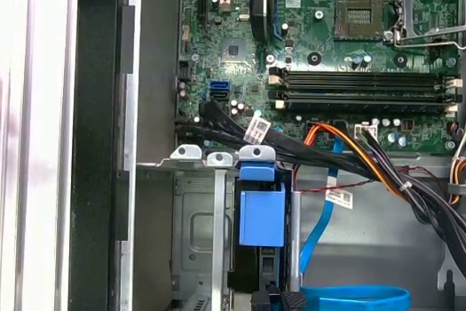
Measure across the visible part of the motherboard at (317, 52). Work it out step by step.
Real size ≈ 24.6 cm
Opposite edges: (179, 52), (458, 54)
Size in the image = √((458 - 179)² + (54 - 52)²) = 279 px
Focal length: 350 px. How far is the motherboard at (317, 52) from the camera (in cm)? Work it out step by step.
Depth = focal length × real size / size in the image = 350 × 24.6 / 279 = 30.9 cm
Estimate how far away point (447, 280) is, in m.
0.26
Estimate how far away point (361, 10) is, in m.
0.31
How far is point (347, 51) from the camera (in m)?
0.31
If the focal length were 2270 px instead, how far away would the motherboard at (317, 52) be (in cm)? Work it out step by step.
Depth = focal length × real size / size in the image = 2270 × 24.6 / 279 = 200.2 cm
